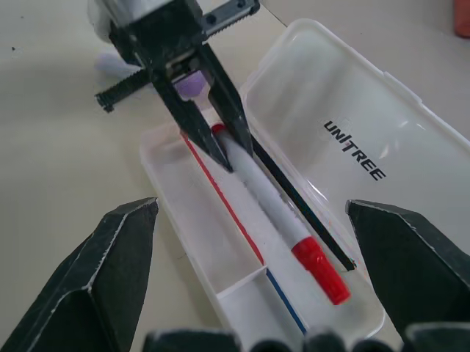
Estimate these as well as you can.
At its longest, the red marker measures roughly 12 cm.
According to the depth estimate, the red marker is 17 cm from the camera.
